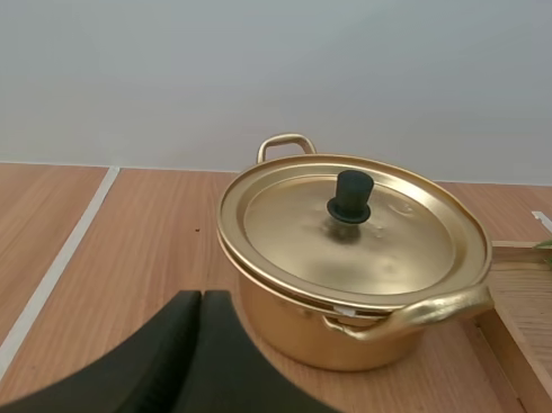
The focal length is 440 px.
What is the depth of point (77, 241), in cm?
37.4
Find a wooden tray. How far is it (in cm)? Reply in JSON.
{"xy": [542, 337], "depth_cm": 29.1}
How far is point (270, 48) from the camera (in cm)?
42.6
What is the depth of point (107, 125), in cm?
46.9
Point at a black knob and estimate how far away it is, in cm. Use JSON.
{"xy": [349, 207], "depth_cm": 27.1}
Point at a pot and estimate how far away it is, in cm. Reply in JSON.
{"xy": [354, 254], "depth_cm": 25.2}
